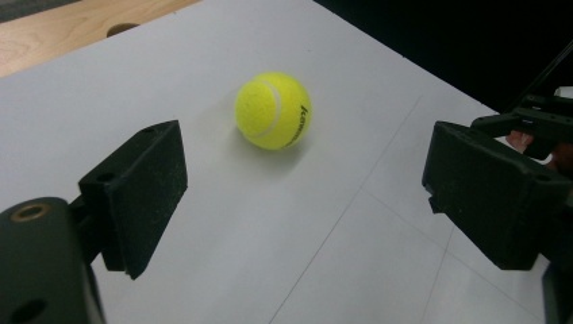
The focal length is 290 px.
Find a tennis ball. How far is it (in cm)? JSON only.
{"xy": [273, 107], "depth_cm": 22.6}
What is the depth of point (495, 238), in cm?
7.3
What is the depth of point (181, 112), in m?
0.28
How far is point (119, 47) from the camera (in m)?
0.30
